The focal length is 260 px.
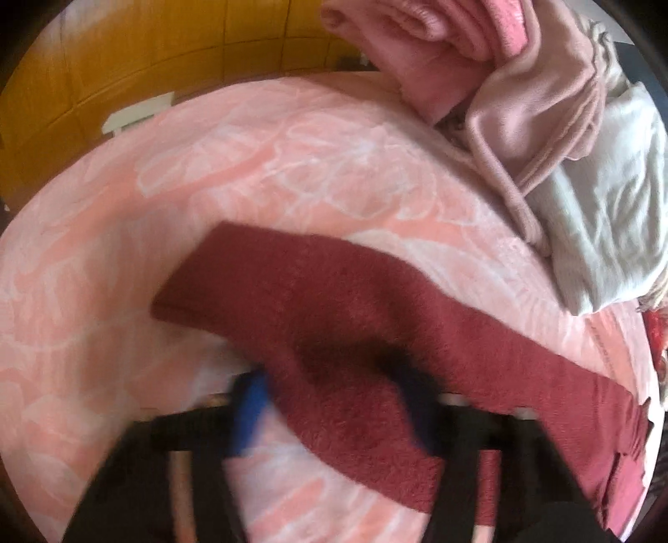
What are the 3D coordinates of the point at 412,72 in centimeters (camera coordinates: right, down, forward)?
(9.1, -24.1, 20.9)

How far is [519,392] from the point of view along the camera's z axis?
11.3 centimetres

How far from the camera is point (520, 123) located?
14.4 centimetres

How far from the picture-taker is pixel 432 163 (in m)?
0.21

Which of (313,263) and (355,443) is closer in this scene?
(355,443)

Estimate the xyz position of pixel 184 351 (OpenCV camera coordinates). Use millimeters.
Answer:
(-64, 30, 95)

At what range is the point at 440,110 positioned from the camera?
0.22 meters

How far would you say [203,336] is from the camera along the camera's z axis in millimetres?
100

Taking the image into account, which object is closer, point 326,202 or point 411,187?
point 326,202

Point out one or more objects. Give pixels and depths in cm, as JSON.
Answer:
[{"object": "sleeve", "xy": [334, 318], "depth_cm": 11.3}]

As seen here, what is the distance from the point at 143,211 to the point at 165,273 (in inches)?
2.13

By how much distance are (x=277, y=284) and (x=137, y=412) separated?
9.1cm

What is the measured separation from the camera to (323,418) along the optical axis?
94 mm

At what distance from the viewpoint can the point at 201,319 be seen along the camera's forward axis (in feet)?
0.33

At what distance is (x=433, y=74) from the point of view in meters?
0.19

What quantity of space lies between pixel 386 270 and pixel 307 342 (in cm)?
5.3

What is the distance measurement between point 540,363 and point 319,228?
173 millimetres

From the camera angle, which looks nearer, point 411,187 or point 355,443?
point 355,443
